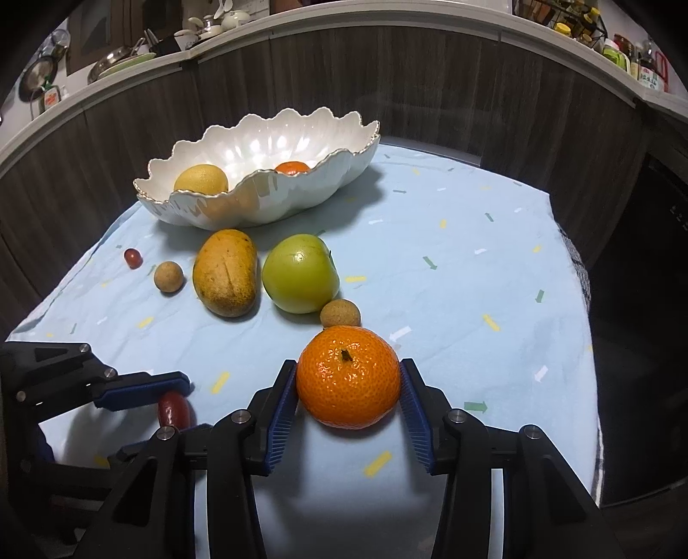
the large orange located at x=347, y=369 est. width ... 42 mm.
camera depth of the lemon located at x=206, y=179 ... 206 mm.
the light blue cloth located at x=416, y=210 or the white scalloped bowl located at x=252, y=150 farther away ... The white scalloped bowl.
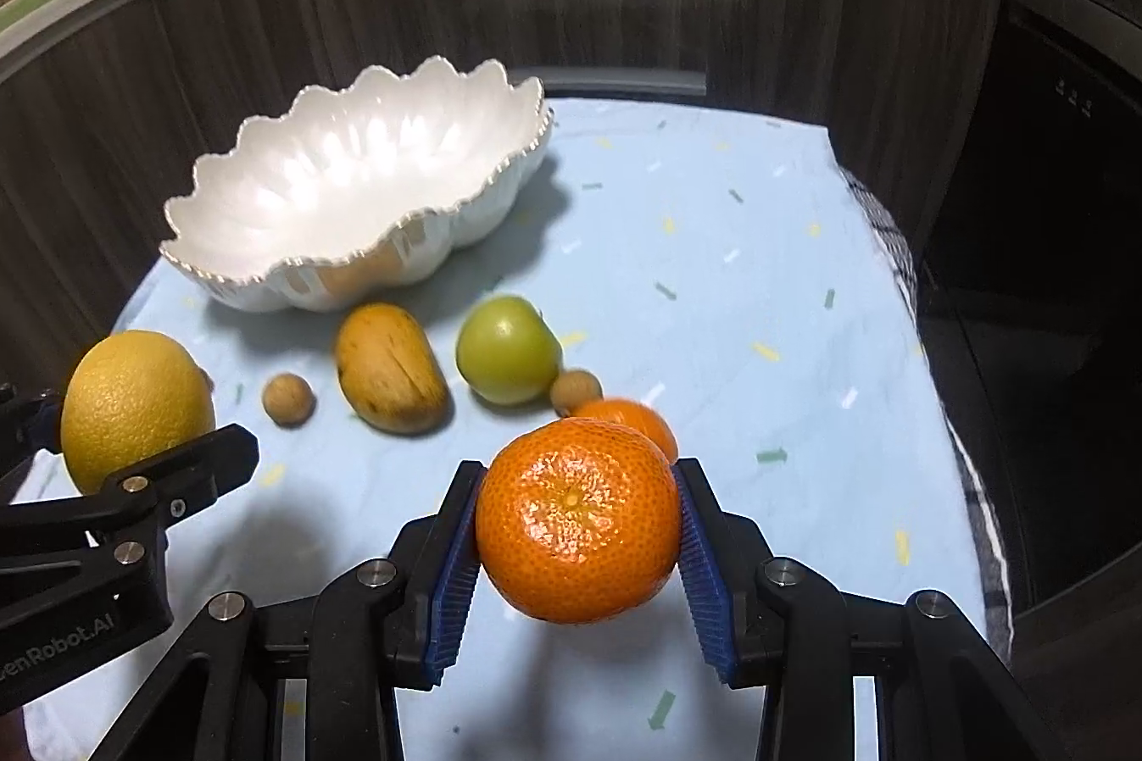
the green fruit located at x=506, y=347 est. width ... 43 mm.
camera depth of the green fruit located at x=506, y=347 ... 218 mm.
the lemon located at x=138, y=397 or the pale blue cloth located at x=704, y=259 farther away ... The pale blue cloth.
